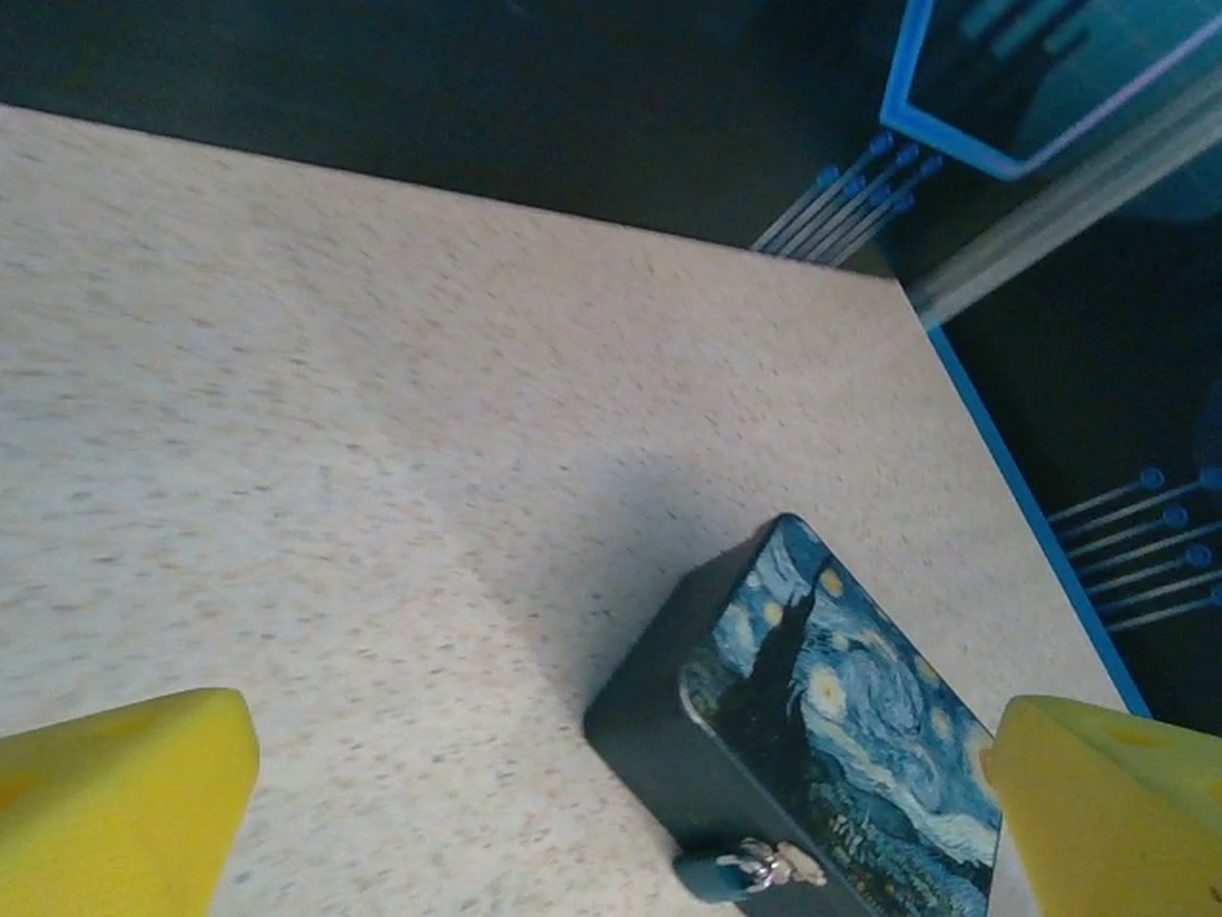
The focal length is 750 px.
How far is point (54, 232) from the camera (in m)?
0.30
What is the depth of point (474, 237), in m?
0.44
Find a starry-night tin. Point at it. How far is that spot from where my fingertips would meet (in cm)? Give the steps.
Where the fingertips would meet: pixel (621, 730), depth ≈ 9.3 cm
Starry-night tin: pixel (774, 717), depth ≈ 29.3 cm
Ahead = object depth − fingertip depth = 29.3 − 9.3 = 20.0 cm
Right of the fingertips ≈ 6.3 cm
Down from the fingertips ≈ 6.9 cm
Total distance = √(ahead² + right² + down²) = √(20.0² + 6.3² + 6.9²) = 22.1 cm
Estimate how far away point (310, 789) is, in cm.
25.8
